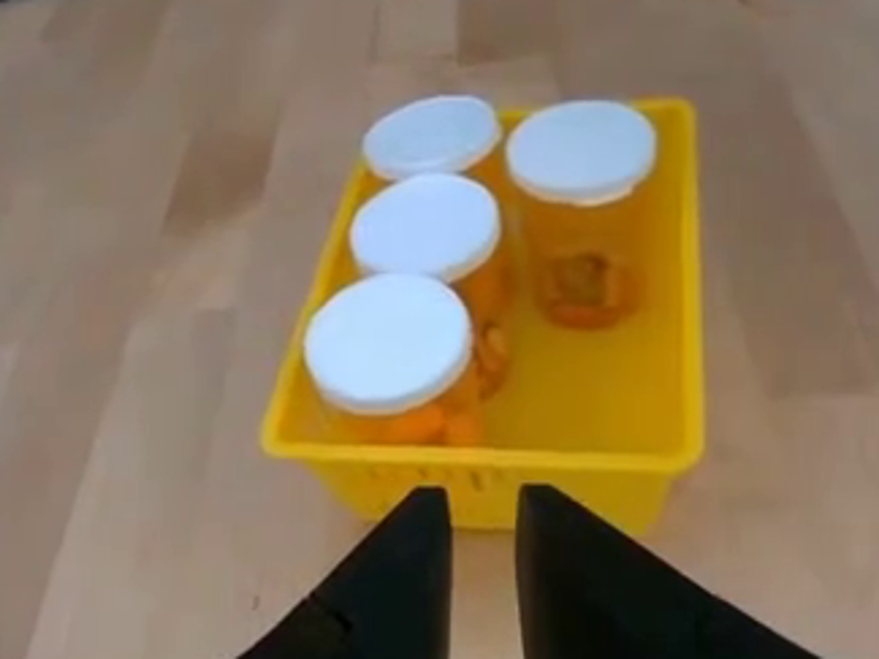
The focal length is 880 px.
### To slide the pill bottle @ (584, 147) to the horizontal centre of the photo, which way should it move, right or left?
Left

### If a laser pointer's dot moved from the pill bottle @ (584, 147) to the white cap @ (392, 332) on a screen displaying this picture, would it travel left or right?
Left

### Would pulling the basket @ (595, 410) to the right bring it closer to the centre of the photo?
No

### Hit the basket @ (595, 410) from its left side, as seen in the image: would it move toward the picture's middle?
No

